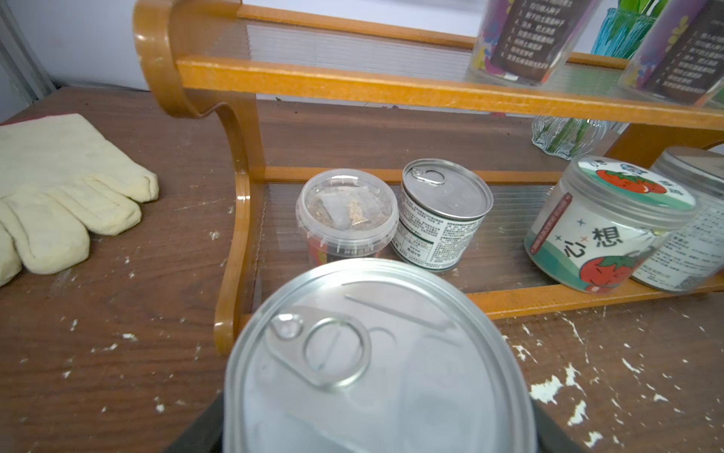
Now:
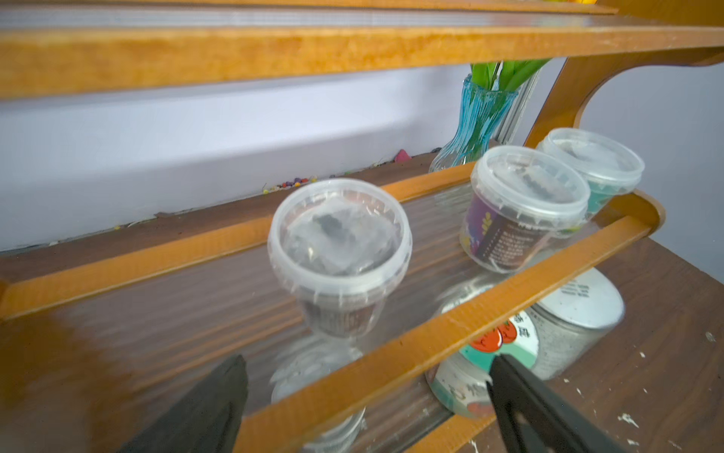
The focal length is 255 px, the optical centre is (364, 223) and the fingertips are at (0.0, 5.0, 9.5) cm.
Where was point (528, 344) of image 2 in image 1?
[681, 197]
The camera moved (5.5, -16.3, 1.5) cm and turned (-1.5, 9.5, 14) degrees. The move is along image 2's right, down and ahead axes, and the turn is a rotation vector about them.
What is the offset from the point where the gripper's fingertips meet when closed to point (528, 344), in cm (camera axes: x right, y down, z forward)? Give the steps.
Match in image 1: (681, 197)
Lens distortion: small
Without the rotation = (681, 197) rotated by (1.5, -9.5, -14) degrees = (580, 135)
Disparity in y = 135 − 344 = -209 px
Pixels from centre = 135 − 223 = -88 px
Depth = (focal length × move down − pixels from centre × move ahead) / disparity = (255 × (-16.3) − (-88) × 1.5) / (-209) = (-4156.5 − (-132)) / (-209) = -4024.5 / (-209) = 19.3 cm
Right of the camera ≈ 12.4 cm
Down from the camera ≈ 8.6 cm
From the fingertips = (right, down, depth) − fingertips = (12.4, 8.6, 19.3) − (0.0, 5.0, 9.5) = (12.4, 3.6, 9.8) cm
If I closed now, would that point be between the fingertips? no
